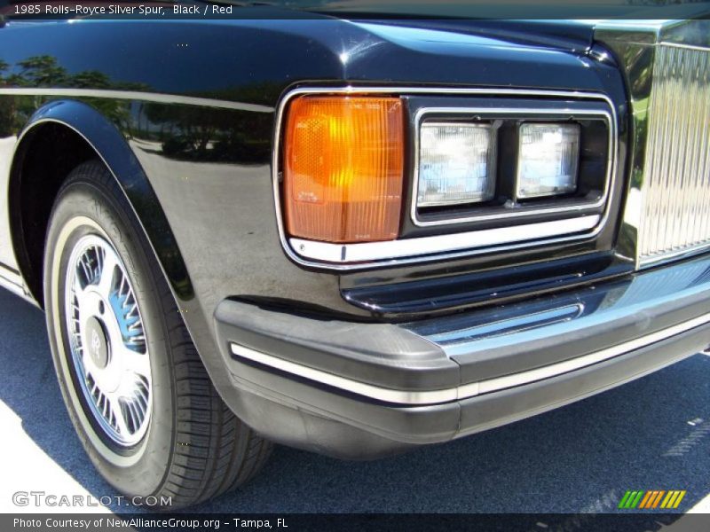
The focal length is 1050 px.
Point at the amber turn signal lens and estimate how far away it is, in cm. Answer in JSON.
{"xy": [343, 168], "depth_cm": 143.1}
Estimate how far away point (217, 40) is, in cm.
153.1
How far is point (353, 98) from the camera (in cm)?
140.7
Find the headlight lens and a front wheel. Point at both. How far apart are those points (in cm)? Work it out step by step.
Headlight lens: at (455, 163), depth ~ 151.4 cm
Front wheel: at (132, 355), depth ~ 181.6 cm
Offset in the image plane ~ 60.9 cm
Depth offset = 181.6 - 151.4 = 30.2 cm
Straight-line distance = sqrt(offset in the image plane**2 + depth offset**2) = sqrt(60.9**2 + 30.2**2) = 68.0 cm
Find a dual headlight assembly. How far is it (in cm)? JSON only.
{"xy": [437, 163], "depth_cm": 149.6}
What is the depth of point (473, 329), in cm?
143.9
